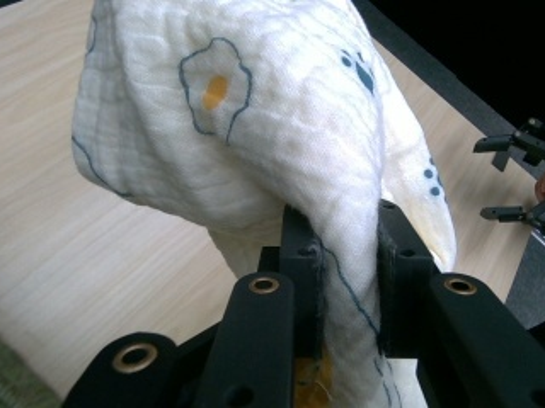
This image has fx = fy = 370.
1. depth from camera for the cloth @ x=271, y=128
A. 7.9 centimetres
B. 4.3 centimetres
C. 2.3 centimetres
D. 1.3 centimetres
A
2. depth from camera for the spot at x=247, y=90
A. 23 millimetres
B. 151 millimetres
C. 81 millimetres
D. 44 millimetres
C
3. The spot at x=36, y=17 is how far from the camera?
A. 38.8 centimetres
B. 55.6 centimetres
A
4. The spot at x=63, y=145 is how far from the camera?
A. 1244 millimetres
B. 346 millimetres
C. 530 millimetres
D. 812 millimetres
B
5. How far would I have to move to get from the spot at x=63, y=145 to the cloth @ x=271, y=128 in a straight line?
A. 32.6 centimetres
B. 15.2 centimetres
A
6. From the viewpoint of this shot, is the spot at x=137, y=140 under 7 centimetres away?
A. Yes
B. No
B
